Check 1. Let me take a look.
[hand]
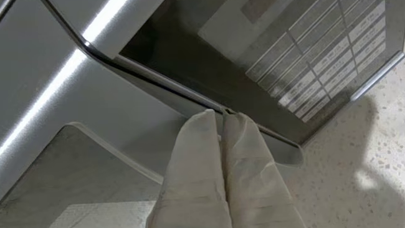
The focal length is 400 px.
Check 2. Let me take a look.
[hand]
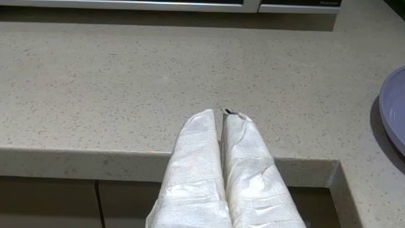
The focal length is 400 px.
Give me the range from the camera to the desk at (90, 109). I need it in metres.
About 0.383 m.
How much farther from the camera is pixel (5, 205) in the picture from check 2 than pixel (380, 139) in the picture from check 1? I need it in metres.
0.096 m.
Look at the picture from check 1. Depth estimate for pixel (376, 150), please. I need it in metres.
About 0.306 m.
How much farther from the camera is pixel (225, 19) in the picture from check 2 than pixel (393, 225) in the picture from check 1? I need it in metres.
0.219 m.
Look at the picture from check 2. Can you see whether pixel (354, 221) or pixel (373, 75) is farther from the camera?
Pixel (373, 75).
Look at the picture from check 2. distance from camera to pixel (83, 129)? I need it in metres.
About 0.360 m.
